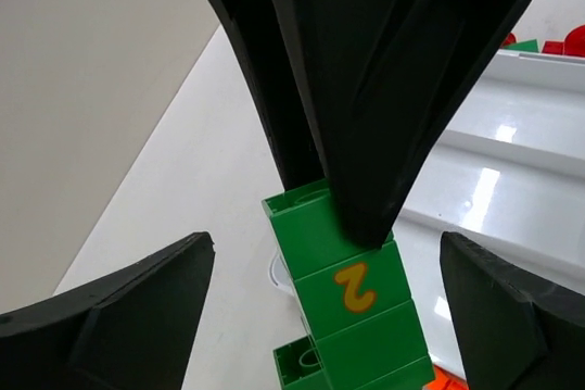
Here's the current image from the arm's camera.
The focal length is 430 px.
<question>Would moving the gripper right in the camera's view bring it closer to the small green square brick located at column 528, row 45?</question>
<answer>Yes</answer>
<question>Relative to the small green square brick located at column 528, row 45, which way, right or left in the camera view, is the gripper's sideways misalignment?</question>
<answer>Left</answer>
